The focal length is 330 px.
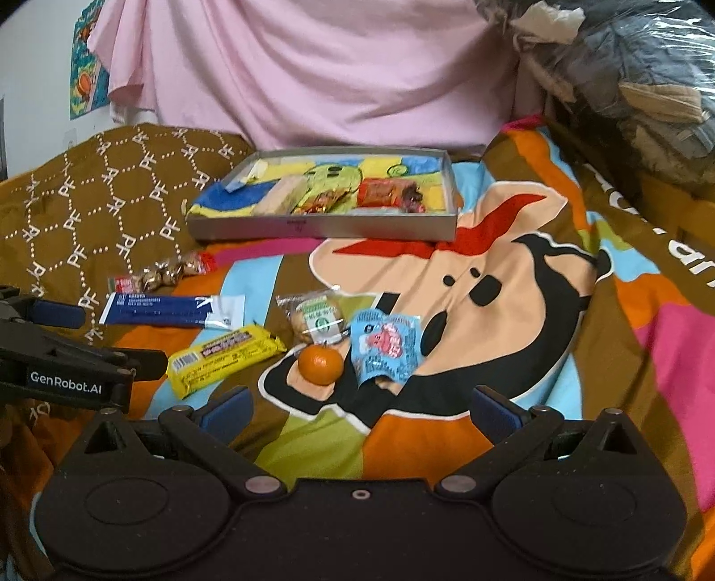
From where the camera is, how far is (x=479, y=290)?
0.287 m

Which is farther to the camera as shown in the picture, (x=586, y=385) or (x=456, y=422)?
(x=456, y=422)

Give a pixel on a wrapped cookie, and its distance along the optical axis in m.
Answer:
(318, 318), 0.305 m

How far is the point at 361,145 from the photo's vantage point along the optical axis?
55.5 centimetres

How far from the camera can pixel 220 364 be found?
0.874 ft

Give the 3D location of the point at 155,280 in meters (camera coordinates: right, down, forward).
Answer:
(-0.254, -0.033, 0.355)

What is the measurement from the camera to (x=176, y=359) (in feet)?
0.862

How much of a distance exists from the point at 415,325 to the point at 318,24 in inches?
23.56

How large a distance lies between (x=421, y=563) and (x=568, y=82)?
23.01 inches

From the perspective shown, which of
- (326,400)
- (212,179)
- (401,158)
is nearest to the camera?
(326,400)

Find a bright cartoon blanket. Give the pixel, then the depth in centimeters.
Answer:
(514, 277), 26.9 centimeters

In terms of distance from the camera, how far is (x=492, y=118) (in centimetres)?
53.0

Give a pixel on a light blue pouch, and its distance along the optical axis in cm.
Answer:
(384, 347), 27.8 cm

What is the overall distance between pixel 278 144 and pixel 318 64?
17.9 centimetres

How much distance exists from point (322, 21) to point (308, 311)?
577 mm

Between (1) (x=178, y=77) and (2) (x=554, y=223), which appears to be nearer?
(2) (x=554, y=223)

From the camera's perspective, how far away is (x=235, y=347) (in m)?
0.285

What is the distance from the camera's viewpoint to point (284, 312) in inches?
13.06

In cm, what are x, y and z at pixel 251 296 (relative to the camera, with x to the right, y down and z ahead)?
(-11.9, -1.2, 34.5)

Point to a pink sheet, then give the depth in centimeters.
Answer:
[313, 72], 50.8 centimeters

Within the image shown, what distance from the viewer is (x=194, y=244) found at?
1.379ft
